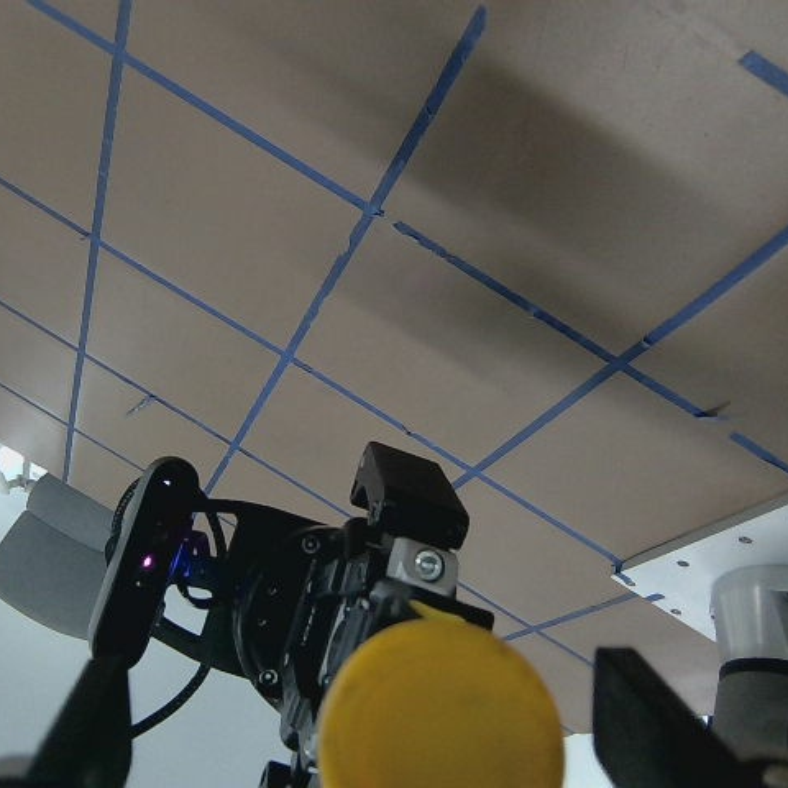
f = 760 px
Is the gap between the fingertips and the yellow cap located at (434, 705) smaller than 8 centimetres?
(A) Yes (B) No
(A) Yes
